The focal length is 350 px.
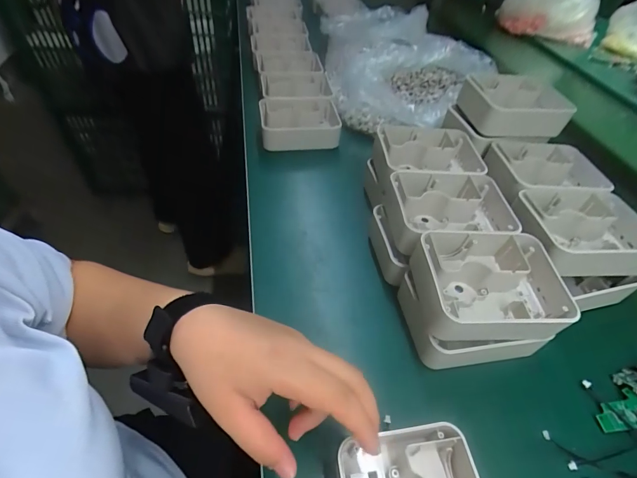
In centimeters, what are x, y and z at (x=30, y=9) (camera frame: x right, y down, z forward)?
(-79.0, -62.9, 97.2)

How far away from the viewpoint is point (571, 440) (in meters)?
0.310

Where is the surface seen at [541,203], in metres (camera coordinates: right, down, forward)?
(0.261, -0.042, 0.414)

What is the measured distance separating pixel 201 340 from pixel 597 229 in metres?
0.427

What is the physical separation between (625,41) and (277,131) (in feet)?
3.480

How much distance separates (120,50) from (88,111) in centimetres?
54.2

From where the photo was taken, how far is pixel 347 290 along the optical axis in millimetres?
413

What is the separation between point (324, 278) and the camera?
417 mm

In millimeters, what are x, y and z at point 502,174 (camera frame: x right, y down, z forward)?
(232, -81, 447)

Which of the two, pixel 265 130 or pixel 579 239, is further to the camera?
pixel 265 130

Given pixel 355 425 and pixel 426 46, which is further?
pixel 426 46

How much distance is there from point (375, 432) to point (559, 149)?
0.443 metres

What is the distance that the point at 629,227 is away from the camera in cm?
40.4

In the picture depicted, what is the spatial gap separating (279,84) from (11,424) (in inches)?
22.55

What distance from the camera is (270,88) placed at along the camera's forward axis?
61.3 centimetres

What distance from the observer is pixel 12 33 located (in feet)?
3.412

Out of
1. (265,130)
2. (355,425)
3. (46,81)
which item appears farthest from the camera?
(46,81)

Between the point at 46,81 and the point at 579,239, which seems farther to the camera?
the point at 46,81

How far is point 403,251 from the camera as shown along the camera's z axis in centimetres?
37.4

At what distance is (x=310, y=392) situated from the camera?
23.0 cm

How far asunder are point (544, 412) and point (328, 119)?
48.9cm

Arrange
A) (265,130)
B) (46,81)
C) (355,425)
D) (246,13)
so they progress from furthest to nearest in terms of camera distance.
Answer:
(46,81) → (246,13) → (265,130) → (355,425)

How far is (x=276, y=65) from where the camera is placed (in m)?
0.678
